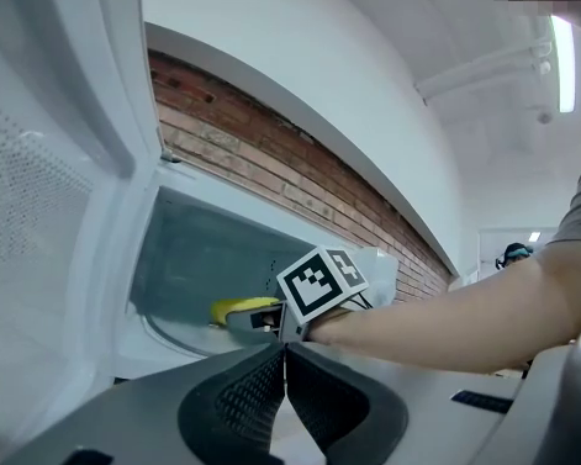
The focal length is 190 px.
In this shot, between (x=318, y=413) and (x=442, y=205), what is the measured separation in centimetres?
179.6

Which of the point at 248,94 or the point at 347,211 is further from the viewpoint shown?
the point at 347,211

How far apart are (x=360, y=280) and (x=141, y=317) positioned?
0.308 meters

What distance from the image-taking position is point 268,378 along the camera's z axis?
0.249 ft

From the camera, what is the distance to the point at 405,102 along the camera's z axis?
105.4cm

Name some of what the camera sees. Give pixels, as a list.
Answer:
- corn [244, 307]

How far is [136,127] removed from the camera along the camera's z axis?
87 millimetres

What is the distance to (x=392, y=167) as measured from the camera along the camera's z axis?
31.50 inches

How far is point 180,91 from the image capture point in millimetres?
436

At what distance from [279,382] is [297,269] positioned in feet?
0.416

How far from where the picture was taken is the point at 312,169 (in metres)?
0.694

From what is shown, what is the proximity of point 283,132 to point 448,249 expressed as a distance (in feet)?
5.662

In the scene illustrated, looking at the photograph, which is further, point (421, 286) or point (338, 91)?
point (421, 286)

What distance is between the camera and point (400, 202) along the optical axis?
90.4 centimetres

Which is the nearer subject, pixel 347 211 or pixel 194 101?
pixel 194 101

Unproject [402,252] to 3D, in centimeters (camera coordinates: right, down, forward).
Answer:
(72.5, 11.5, 110.5)

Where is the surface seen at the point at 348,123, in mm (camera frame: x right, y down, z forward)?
(211, -398, 628)

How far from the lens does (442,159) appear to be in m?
1.485
